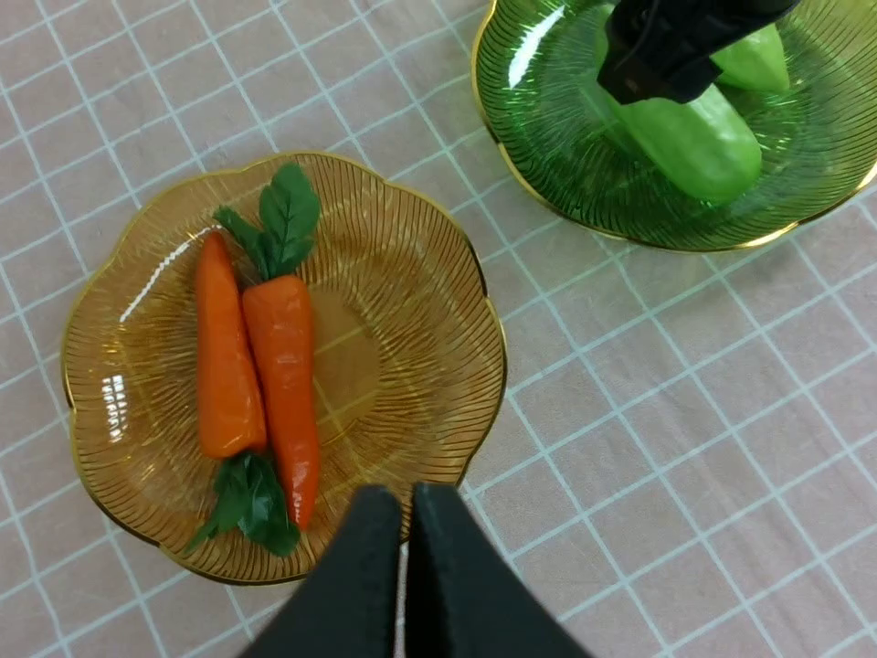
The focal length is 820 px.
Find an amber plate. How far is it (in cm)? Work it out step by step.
Position in the image: (410, 353)
Endpoints: (71, 440), (486, 291)
Apparent span = √((486 - 71)² + (440 - 291)²) = 441 px
Real span ≈ 24.7 cm
Depth = focal length × real span / apparent span = 820 × 24.7 / 441 = 45.9 cm
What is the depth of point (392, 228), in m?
0.499
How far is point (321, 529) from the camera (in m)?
0.454
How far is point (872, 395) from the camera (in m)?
0.464
